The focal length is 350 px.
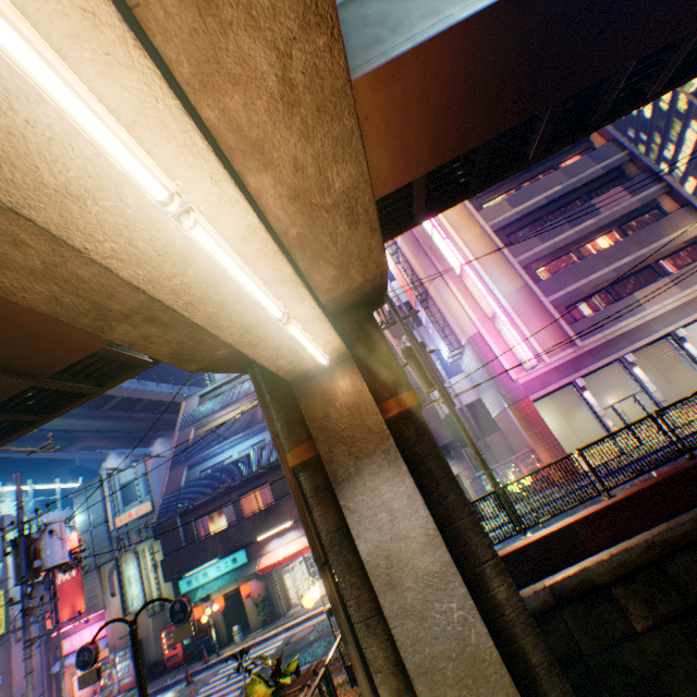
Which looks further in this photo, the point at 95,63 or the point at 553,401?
the point at 553,401

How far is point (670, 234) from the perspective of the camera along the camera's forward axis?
20.2 metres

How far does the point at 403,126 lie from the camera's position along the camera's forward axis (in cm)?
515

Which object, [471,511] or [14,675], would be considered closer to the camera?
[471,511]

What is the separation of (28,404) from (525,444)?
2194cm

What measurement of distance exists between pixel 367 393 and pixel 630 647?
7.67m

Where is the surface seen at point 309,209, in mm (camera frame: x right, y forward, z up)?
(-514, 4629, 1844)

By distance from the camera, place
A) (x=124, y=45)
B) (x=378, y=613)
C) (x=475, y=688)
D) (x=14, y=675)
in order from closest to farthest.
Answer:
(x=124, y=45)
(x=475, y=688)
(x=378, y=613)
(x=14, y=675)

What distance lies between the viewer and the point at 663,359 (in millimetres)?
25000

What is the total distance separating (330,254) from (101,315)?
333 cm

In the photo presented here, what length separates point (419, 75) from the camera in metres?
4.59

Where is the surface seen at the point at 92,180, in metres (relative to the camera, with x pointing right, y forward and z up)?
(-1.95, 2.65, 1.28)

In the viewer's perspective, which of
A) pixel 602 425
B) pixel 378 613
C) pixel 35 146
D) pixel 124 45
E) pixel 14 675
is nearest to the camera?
pixel 124 45

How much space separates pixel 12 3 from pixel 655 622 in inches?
491

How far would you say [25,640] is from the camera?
1157cm

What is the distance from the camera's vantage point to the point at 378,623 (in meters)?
6.46

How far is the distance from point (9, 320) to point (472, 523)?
8.42 m

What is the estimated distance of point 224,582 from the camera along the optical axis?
19312 millimetres

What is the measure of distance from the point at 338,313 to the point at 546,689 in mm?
7700

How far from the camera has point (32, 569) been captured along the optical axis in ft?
42.4

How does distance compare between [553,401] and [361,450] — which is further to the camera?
[553,401]

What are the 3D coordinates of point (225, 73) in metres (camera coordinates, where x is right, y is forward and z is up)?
(-1.04, 2.97, 2.34)

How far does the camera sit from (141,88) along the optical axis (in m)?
2.31
